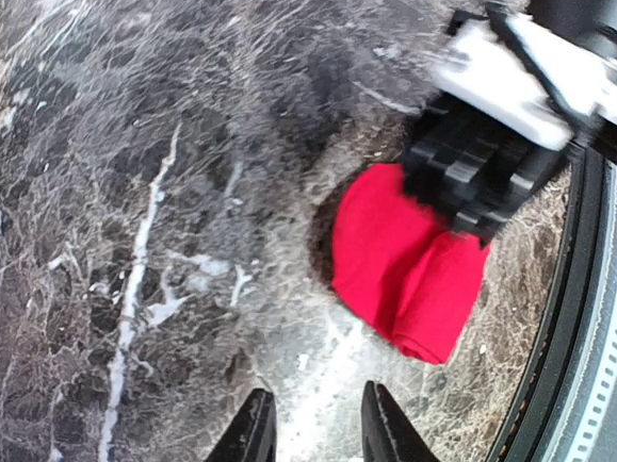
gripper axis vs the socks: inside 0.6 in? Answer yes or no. no
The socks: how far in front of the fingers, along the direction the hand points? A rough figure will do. 3 in in the pointing direction.
